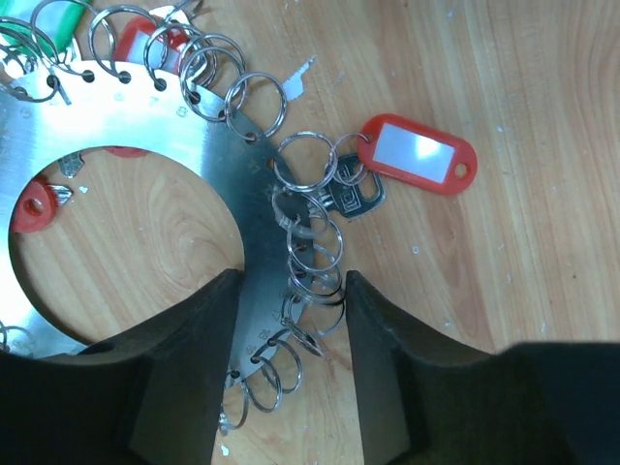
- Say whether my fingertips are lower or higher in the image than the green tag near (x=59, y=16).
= lower
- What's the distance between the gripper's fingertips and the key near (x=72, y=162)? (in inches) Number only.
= 3.6
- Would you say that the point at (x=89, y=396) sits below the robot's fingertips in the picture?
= yes
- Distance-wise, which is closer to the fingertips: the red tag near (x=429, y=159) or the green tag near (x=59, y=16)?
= red tag
